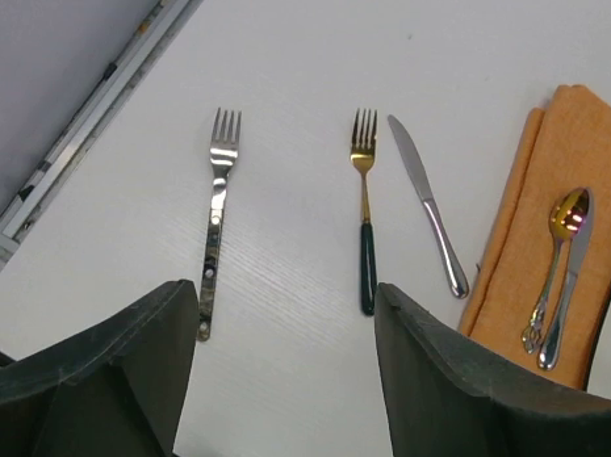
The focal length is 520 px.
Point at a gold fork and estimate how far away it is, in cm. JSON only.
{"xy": [363, 149], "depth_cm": 49.3}
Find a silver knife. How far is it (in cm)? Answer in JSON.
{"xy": [456, 277], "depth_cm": 47.7}
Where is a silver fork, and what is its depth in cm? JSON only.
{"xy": [229, 120], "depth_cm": 47.9}
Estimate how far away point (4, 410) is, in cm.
5.6
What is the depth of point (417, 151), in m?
0.502
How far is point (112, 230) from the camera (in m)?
0.448
